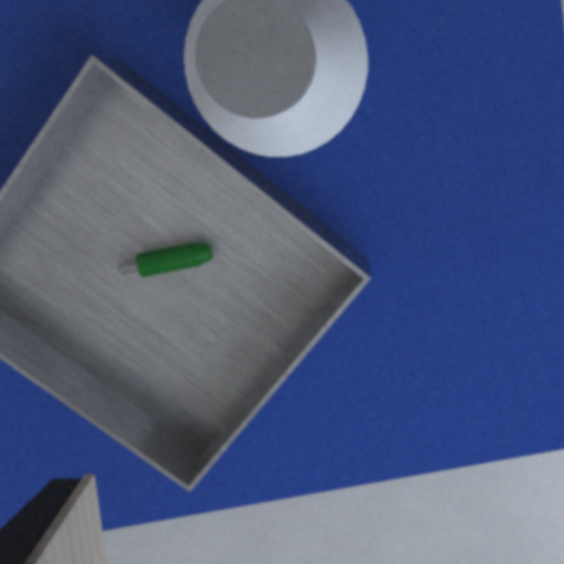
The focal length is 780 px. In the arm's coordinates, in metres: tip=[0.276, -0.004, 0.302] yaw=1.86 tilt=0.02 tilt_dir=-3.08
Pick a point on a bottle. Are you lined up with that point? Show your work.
Bottle: at (275, 60)
Spot straight below the gripper: (382, 207)
Error right in the picture ≈ -0.031 m
Error up in the picture ≈ 0.064 m
Picture right, in the arm's axes = (cos(yaw), sin(yaw)) = (cos(1.86), sin(1.86)) = (-0.285, 0.958)
Picture up, in the arm's axes = (-sin(yaw), cos(yaw)) = (-0.958, -0.285)
Move = error right × picture right + error up × picture up = -0.031 × (-0.285, 0.958) + 0.064 × (-0.958, -0.285) = (-0.052, -0.048) m
Target = tip + move = (0.276, -0.004) + (-0.052, -0.048) = (0.224, -0.052) m
Distance to move = √((-0.052)² + (-0.048)²) = 0.071 m
Lined up (within 0.02 m)? 0.071 ≥ 0.02, so no
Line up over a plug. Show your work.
Plug: at (169, 260)
Spot straight below the gripper: (382, 207)
Error right in the picture ≈ -0.103 m
Error up in the picture ≈ -0.021 m
Picture right, in the arm's axes = (cos(yaw), sin(yaw)) = (cos(1.86), sin(1.86)) = (-0.285, 0.958)
Picture up, in the arm's axes = (-sin(yaw), cos(yaw)) = (-0.958, -0.285)
Move = error right × picture right + error up × picture up = -0.103 × (-0.285, 0.958) + (-0.021) × (-0.958, -0.285) = (0.049, -0.093) m
Target = tip + move = (0.276, -0.004) + (0.049, -0.093) = (0.325, -0.097) m
Distance to move = √(0.049² + (-0.093)²) = 0.105 m
Lined up to begin with (within 0.02 m)? 0.105 ≥ 0.02, so no
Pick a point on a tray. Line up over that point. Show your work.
Tray: at (155, 330)
Spot straight below the gripper: (382, 207)
Error right in the picture ≈ -0.116 m
Error up in the picture ≈ -0.061 m
Picture right, in the arm's axes = (cos(yaw), sin(yaw)) = (cos(1.86), sin(1.86)) = (-0.285, 0.958)
Picture up, in the arm's axes = (-sin(yaw), cos(yaw)) = (-0.958, -0.285)
Move = error right × picture right + error up × picture up = -0.116 × (-0.285, 0.958) + (-0.061) × (-0.958, -0.285) = (0.091, -0.094) m
Target = tip + move = (0.276, -0.004) + (0.091, -0.094) = (0.367, -0.098) m
Distance to move = √(0.091² + (-0.094)²) = 0.131 m
Lined up to begin with (within 0.02 m)? 0.131 ≥ 0.02, so no
